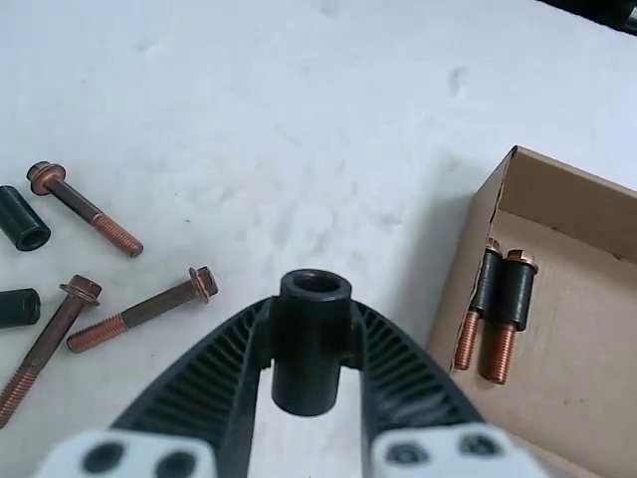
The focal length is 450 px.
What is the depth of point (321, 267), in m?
0.257
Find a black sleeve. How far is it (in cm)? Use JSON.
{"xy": [309, 349], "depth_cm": 12.0}
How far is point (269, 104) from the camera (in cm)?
30.4
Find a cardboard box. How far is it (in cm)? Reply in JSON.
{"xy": [566, 193], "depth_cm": 26.9}
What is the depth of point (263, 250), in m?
0.257
